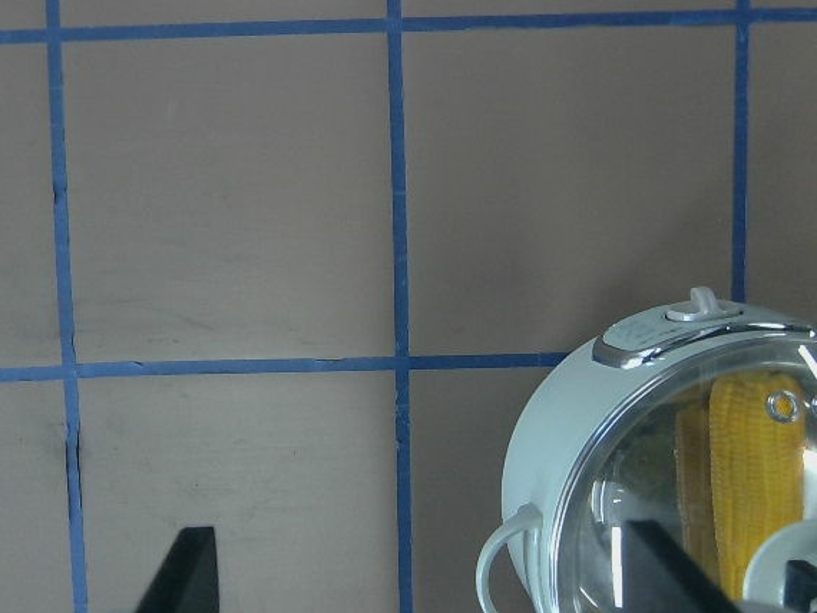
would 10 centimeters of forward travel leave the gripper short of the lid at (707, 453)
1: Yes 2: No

1: Yes

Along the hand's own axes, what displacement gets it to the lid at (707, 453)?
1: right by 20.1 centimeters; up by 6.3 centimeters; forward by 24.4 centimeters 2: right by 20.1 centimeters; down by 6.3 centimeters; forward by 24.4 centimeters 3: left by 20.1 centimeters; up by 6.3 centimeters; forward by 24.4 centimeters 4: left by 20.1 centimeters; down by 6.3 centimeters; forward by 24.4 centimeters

2: right by 20.1 centimeters; down by 6.3 centimeters; forward by 24.4 centimeters

